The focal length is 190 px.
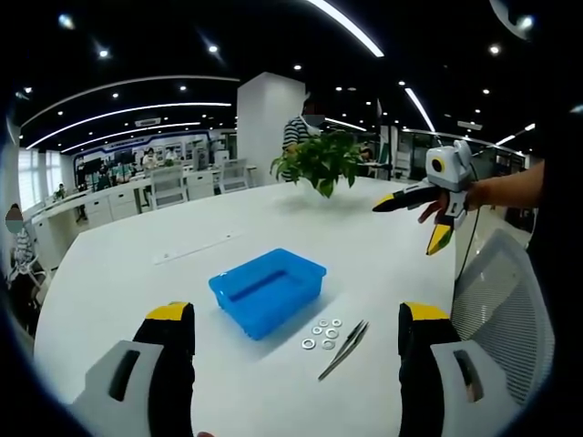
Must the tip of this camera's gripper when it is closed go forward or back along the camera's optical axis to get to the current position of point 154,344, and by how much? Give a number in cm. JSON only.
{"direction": "back", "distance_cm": 6.2}

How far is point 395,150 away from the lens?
5250mm

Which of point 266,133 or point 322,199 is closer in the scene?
point 322,199

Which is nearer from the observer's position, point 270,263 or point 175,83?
point 270,263

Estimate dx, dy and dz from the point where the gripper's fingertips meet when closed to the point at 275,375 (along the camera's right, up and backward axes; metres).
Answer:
(-0.028, -0.135, -0.064)

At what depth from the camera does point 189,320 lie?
87 millimetres

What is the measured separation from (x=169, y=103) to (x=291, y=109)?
3.18m

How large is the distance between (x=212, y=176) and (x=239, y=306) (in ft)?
8.55

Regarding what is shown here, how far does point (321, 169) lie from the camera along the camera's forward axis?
75.0cm

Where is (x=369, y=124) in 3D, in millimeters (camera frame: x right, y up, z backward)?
(2104, 2718, -4728)

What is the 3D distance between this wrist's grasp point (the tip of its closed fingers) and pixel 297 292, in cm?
16.4

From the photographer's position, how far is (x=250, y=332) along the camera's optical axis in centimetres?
22.2

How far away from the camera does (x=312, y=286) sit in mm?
301

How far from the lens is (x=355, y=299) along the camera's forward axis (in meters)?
0.31

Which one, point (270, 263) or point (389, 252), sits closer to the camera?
point (270, 263)

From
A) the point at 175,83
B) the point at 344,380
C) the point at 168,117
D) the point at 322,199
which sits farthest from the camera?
the point at 168,117

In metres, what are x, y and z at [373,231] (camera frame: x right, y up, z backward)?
(0.259, -0.040, -0.599)

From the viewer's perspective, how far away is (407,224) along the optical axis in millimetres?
655

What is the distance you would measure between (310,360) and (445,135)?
6.48 metres

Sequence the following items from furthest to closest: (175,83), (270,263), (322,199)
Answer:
(175,83) → (322,199) → (270,263)

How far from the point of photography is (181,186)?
2.19 m

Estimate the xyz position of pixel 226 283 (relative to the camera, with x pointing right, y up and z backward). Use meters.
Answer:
(-0.120, -0.111, -0.305)

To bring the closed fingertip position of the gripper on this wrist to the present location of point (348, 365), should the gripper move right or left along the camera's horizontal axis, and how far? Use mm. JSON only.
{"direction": "right", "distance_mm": 65}

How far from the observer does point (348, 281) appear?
1.195ft

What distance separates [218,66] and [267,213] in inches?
138.02

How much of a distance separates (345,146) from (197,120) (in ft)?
19.84

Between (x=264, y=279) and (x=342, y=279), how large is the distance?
0.16m
